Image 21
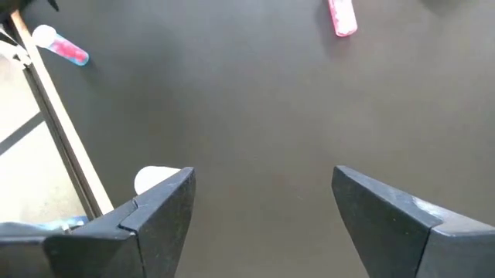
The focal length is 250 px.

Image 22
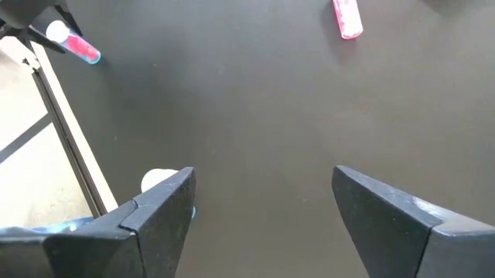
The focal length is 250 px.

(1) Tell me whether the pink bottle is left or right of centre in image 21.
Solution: right
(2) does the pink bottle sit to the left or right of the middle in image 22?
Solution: right
